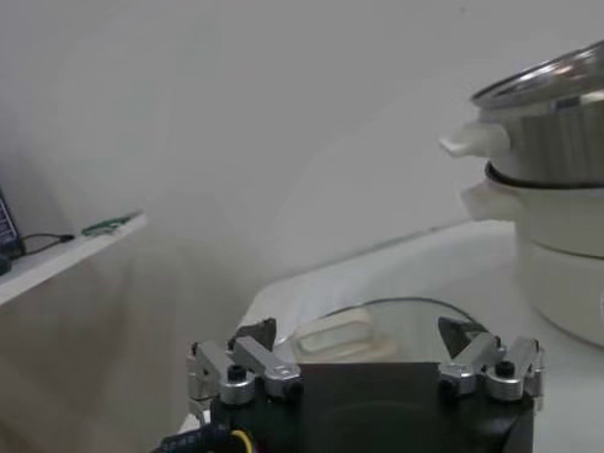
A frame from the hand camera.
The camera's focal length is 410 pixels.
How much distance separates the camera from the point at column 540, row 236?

about 31.8 cm

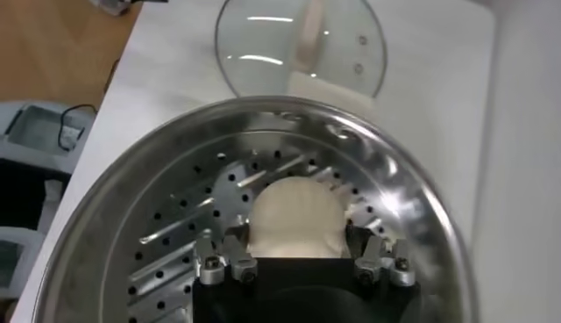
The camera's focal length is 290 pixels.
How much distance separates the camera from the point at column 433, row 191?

about 23.2 cm

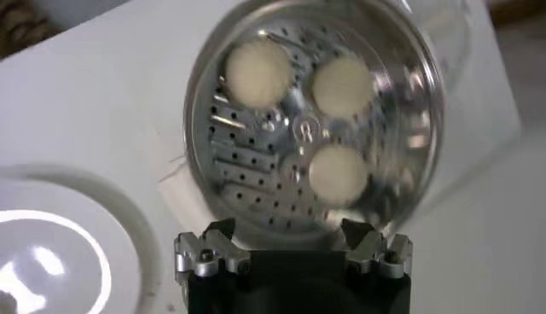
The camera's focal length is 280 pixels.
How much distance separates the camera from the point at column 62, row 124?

about 41.4 cm

